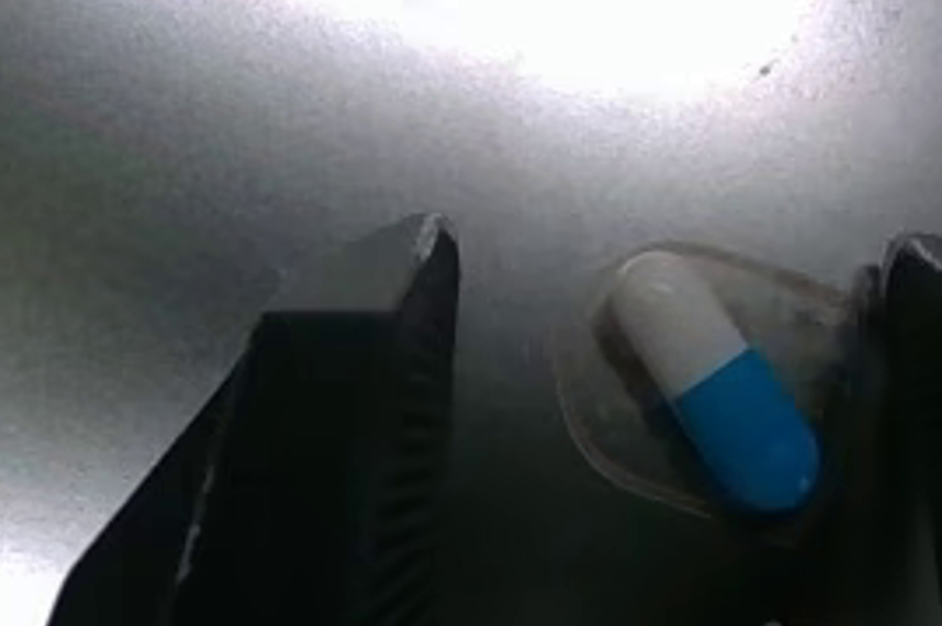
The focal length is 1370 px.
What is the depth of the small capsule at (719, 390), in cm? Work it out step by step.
Actual size ≈ 2.1 cm
Opposite edges: (633, 261), (796, 505)
Size in the image = √((796 − 633)² + (505 − 261)²) = 293 px
Depth = focal length × actual size / size in the image = 1370 × 2.1 / 293 = 9.8 cm
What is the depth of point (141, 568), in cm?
6.6
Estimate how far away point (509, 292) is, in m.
0.10
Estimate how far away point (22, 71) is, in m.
0.10
